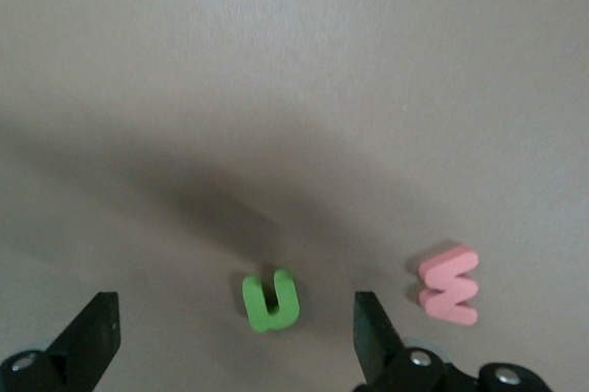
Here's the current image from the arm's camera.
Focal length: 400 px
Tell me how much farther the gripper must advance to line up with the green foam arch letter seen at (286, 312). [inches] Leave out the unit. 0.5
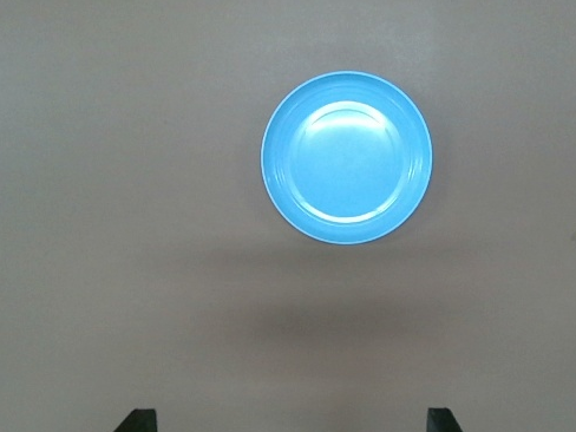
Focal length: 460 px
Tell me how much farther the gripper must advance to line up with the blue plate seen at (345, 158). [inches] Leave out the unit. 15.5
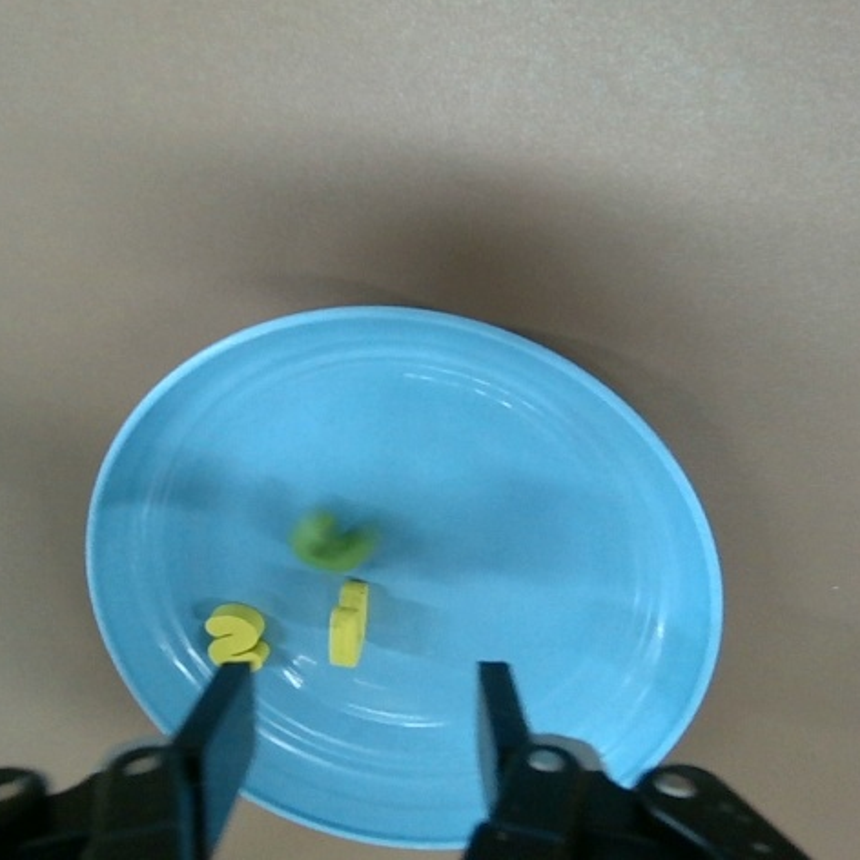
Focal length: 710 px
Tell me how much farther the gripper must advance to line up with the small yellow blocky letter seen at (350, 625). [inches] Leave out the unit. 2.5
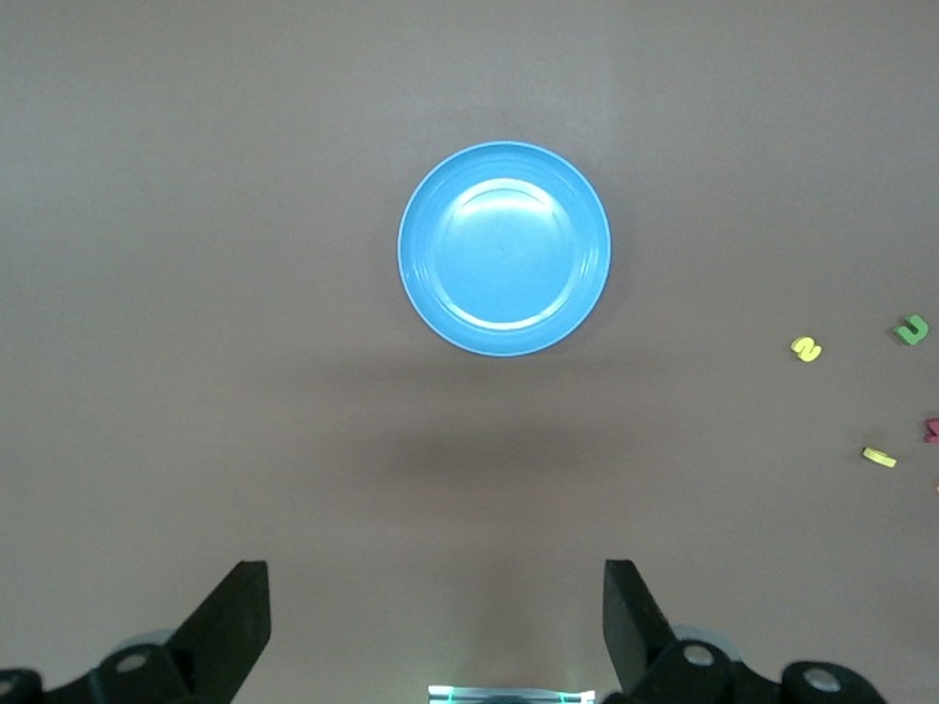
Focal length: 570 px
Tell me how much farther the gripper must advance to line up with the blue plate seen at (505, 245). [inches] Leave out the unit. 15.5
